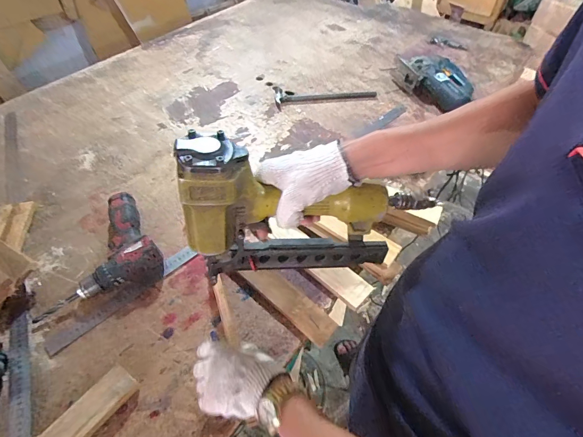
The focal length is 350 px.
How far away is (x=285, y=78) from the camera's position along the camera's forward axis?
1048 millimetres

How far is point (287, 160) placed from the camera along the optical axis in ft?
1.321

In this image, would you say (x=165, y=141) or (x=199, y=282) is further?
(x=165, y=141)

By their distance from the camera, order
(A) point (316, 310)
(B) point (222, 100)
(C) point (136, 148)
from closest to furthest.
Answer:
(A) point (316, 310) < (C) point (136, 148) < (B) point (222, 100)

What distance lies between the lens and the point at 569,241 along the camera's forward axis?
18.5cm

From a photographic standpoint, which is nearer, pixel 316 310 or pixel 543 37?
pixel 316 310

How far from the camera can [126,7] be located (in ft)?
5.214

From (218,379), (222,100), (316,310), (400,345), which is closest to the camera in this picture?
(400,345)

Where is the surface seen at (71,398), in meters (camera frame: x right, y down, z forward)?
(-0.330, 0.271, 0.519)

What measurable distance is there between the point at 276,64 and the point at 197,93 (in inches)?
11.00

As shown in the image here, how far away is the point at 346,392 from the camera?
1182 millimetres

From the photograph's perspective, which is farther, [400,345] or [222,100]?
[222,100]

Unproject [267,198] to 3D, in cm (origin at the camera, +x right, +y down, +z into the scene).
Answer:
(-2.8, -2.4, 41.3)

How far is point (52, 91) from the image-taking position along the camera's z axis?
40.86 inches

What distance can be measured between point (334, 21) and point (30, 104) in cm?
102.3

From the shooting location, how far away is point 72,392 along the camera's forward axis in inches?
20.70

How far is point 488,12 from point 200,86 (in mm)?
2084

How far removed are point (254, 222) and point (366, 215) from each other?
0.140 m

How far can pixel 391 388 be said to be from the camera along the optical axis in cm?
36.2

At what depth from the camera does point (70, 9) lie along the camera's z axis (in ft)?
4.806

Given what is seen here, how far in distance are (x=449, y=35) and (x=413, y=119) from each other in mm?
473

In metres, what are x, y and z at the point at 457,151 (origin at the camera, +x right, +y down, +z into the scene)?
(0.185, -0.074, 0.385)

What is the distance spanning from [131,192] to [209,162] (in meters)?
0.505
